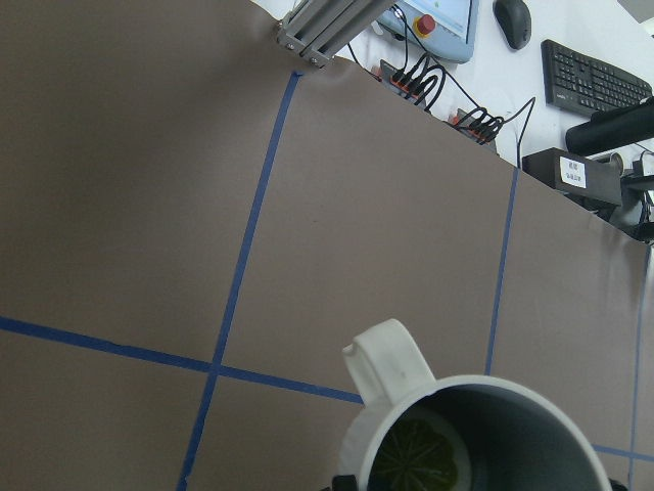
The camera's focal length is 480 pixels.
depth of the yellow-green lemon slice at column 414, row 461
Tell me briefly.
Close to 0.249 metres.
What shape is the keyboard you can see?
The keyboard is rectangular.
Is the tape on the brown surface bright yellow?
No, the tape on the brown surface is blue.
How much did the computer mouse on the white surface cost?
Can't tell from the photo.
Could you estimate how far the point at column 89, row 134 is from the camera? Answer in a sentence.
The depth is 0.443 metres.
